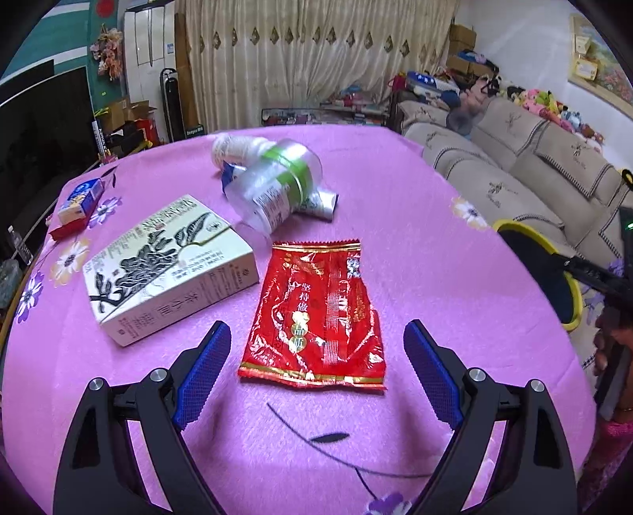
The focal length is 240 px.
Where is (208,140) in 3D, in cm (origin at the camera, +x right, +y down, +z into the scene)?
(-15.8, -18.2, 30.8)

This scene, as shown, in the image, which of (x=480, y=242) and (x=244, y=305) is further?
(x=480, y=242)

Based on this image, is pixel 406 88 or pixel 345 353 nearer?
pixel 345 353

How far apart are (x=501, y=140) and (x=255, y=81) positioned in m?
2.396

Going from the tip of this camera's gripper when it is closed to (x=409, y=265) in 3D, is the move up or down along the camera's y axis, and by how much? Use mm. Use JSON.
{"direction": "up", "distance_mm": 31}

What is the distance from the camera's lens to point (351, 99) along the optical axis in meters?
2.137

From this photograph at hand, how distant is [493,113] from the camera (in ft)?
4.266

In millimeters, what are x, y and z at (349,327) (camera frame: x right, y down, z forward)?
(21, 39, 142)

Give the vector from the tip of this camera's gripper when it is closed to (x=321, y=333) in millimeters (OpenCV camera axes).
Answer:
(5, 7, 8)

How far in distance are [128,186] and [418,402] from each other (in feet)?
1.311

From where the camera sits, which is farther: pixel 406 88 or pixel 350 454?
pixel 406 88

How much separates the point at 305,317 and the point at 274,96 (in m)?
2.791

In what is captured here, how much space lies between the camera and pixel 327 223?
217mm

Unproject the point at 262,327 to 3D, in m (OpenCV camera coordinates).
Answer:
(-0.030, 0.039, 0.139)

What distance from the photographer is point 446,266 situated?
0.190 meters

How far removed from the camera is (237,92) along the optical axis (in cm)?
205.8

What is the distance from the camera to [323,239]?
0.202m

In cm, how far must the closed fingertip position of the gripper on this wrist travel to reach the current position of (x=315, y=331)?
1.1

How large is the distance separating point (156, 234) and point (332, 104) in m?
2.573

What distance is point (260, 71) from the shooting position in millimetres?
1965

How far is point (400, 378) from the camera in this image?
126mm

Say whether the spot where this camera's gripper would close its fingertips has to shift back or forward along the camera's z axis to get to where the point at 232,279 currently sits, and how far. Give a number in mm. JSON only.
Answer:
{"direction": "forward", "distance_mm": 22}

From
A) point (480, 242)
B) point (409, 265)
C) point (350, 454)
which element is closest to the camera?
point (350, 454)

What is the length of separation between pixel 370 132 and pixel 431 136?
1446 millimetres

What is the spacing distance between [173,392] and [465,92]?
8.782ft

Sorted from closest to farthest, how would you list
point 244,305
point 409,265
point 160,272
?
point 160,272 < point 244,305 < point 409,265

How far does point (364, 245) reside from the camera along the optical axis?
0.201 metres
